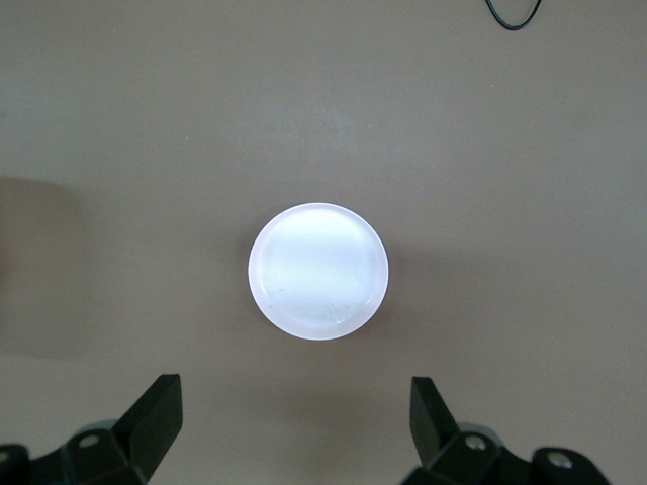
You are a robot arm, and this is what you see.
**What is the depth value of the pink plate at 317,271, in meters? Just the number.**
0.534

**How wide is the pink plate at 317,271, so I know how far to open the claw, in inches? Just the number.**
7.4

